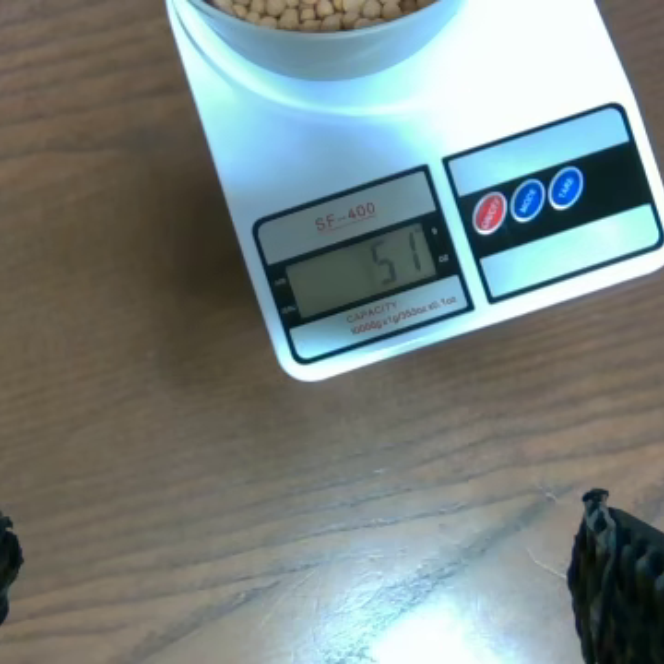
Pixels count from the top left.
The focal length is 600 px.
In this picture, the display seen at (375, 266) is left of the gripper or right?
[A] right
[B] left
[A] right
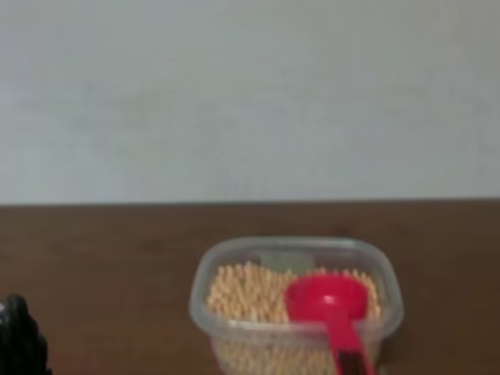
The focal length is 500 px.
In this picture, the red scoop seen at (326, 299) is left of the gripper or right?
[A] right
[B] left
[A] right
